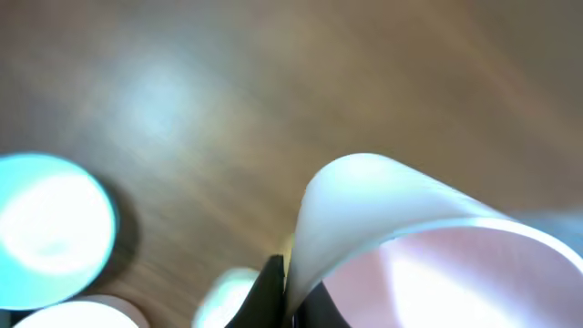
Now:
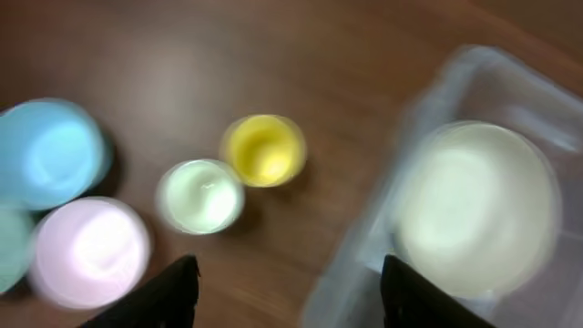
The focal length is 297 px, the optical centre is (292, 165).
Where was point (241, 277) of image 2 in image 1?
out of view
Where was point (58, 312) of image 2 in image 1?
out of view
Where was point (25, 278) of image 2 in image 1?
out of view
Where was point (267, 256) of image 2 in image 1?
out of view
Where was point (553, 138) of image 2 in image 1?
out of view
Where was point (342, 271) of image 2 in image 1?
out of view
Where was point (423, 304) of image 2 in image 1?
on the gripper
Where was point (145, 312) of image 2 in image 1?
on the gripper
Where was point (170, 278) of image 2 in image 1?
on the gripper
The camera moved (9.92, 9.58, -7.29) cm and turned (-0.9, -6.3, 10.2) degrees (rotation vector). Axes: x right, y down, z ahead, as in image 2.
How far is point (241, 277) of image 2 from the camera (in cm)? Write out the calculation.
Same point in image 1: out of view, so can't triangulate
Depth by eye: about 38.3 cm
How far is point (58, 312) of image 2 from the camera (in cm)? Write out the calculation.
Same point in image 1: out of view, so can't triangulate
Depth by eye: about 36.1 cm
